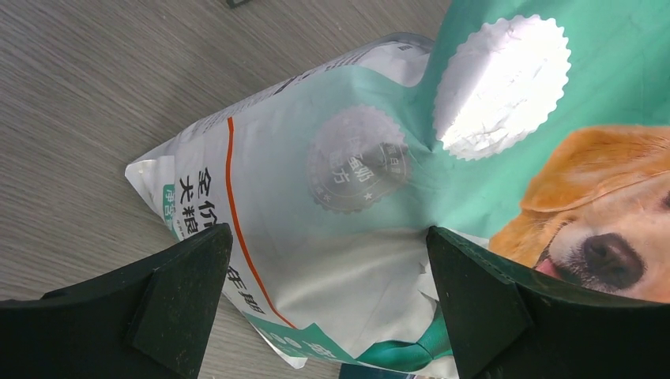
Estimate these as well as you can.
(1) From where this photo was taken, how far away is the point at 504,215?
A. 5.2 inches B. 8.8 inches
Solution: A. 5.2 inches
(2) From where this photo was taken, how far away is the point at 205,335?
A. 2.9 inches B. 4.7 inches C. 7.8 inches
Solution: B. 4.7 inches
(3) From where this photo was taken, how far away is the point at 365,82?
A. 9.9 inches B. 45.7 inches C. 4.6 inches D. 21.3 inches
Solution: C. 4.6 inches
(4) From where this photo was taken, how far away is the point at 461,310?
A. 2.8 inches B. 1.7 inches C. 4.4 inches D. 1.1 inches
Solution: C. 4.4 inches
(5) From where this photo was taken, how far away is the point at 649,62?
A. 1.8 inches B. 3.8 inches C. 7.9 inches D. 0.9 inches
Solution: B. 3.8 inches
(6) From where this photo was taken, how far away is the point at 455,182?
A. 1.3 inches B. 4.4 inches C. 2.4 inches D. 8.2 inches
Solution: B. 4.4 inches
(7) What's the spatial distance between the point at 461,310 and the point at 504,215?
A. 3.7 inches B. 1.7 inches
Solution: B. 1.7 inches
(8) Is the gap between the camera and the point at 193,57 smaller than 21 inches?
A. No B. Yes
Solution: B. Yes
